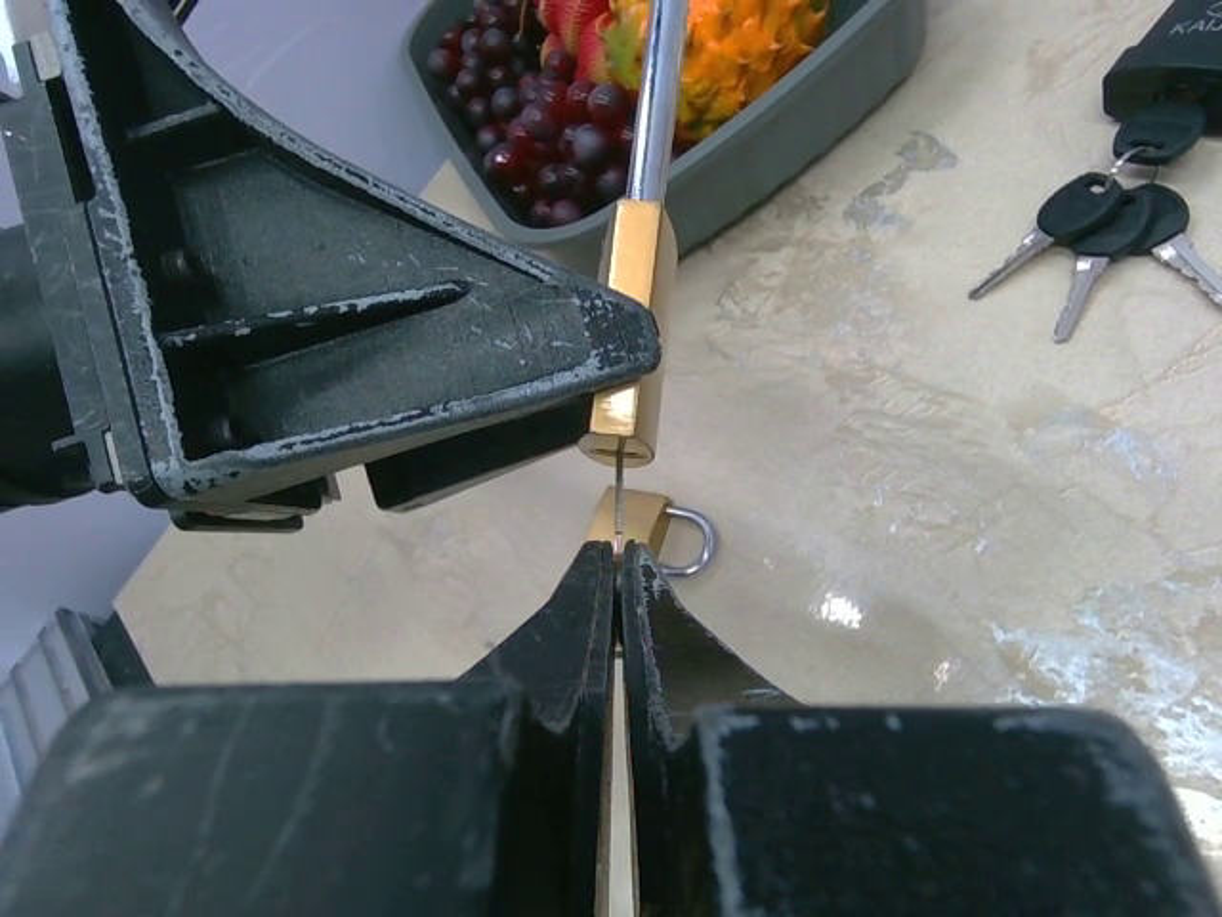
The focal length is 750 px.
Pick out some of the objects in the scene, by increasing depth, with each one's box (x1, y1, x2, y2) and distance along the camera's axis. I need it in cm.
black-headed key: [1134, 183, 1222, 306]; 27.1 cm
black-headed key: [1052, 187, 1153, 344]; 27.4 cm
black-headed key: [968, 172, 1123, 300]; 28.2 cm
gray fruit bowl: [407, 0, 926, 275]; 33.2 cm
dark red grape: [571, 124, 613, 172]; 36.4 cm
dark red grape: [588, 82, 630, 130]; 36.4 cm
dark red grape: [594, 164, 626, 204]; 37.4 cm
dark red grape: [521, 103, 559, 141]; 38.8 cm
dark red grape: [548, 199, 582, 227]; 39.2 cm
dark red grape: [542, 50, 577, 82]; 46.2 cm
dark red grape: [475, 124, 504, 153]; 46.4 cm
dark red grape: [491, 88, 519, 122]; 46.8 cm
dark red grape: [464, 96, 491, 130]; 48.2 cm
dark red grape: [454, 69, 483, 99]; 48.8 cm
dark red grape: [477, 27, 512, 63]; 48.9 cm
dark red grape: [426, 48, 460, 82]; 50.4 cm

